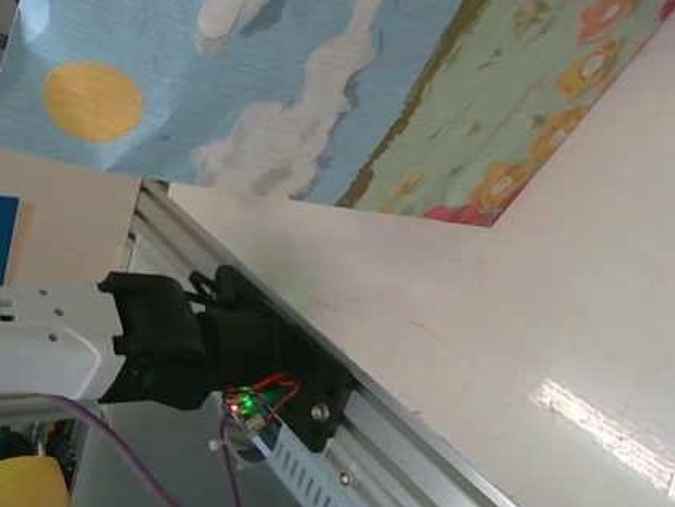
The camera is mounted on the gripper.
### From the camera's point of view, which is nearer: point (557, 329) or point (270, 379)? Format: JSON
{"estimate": "point (557, 329)"}

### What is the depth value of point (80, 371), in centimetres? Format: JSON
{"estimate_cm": 39.2}

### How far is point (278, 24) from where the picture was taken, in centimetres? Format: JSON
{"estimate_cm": 20.5}

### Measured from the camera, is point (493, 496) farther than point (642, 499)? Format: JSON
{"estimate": true}

